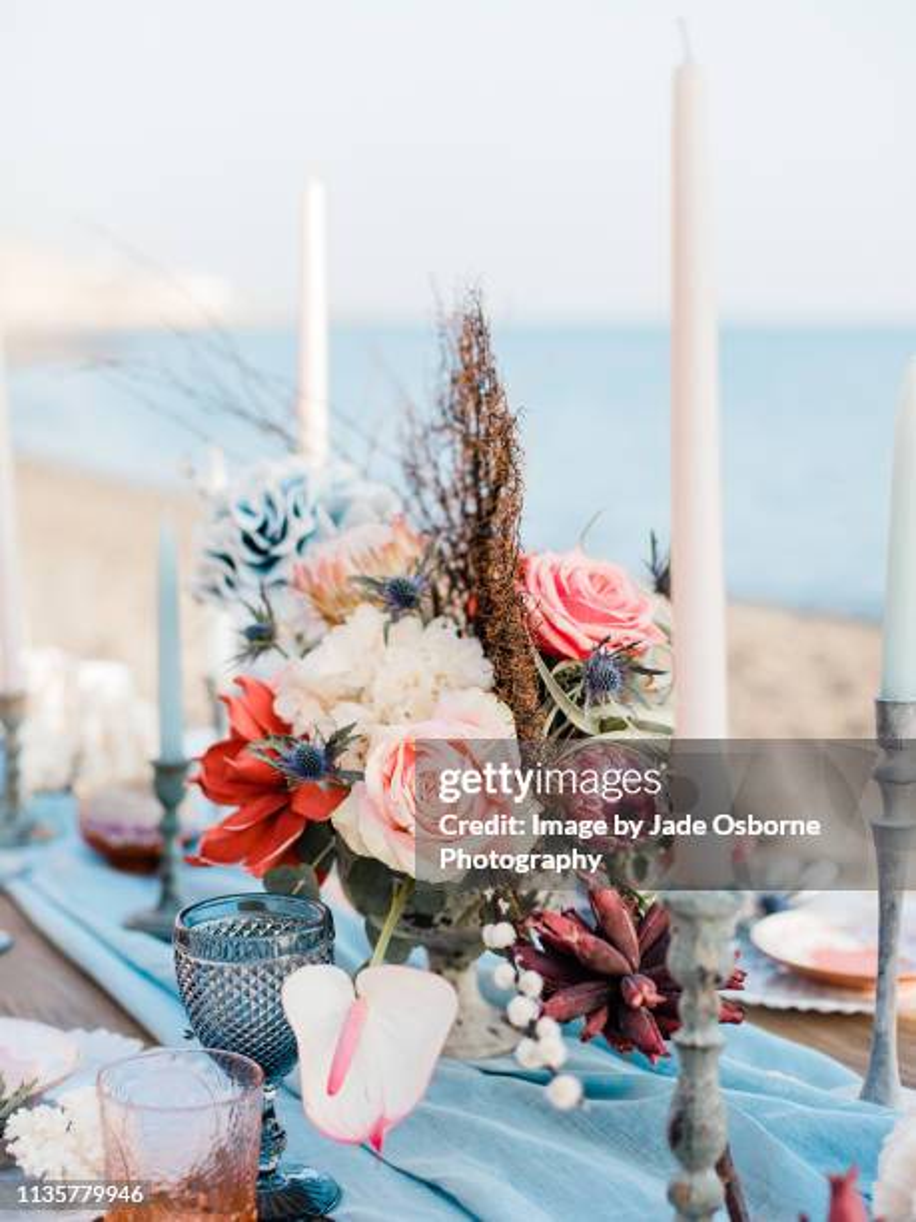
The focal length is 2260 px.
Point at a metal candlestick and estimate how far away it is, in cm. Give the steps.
Pixel: (170, 851)
Endpoints: (158, 937), (174, 759)
Apparent span = sqrt((174 - 158)^2 + (937 - 759)^2) = 179 px
True span ≈ 13.1 cm
Distance = focal length * true span / apparent span = 2260 * 13.1 / 179 = 165.4 cm
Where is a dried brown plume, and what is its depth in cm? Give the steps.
Pixel: (475, 506)
Endpoints: (452, 318), (519, 737)
Apparent span = sqrt((519 - 452)^2 + (737 - 318)^2) = 424 px
True span ≈ 24.2 cm
Distance = focal length * true span / apparent span = 2260 * 24.2 / 424 = 129.0 cm
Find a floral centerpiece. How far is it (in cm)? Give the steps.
Pixel: (412, 667)
Endpoints: (454, 1051), (471, 302)
Apparent span = sqrt((471 - 454)^2 + (1051 - 302)^2) = 749 px
True span ≈ 43.5 cm
Distance = focal length * true span / apparent span = 2260 * 43.5 / 749 = 131.3 cm
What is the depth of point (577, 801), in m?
1.26
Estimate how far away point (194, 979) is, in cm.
121.8
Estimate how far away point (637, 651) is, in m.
1.29
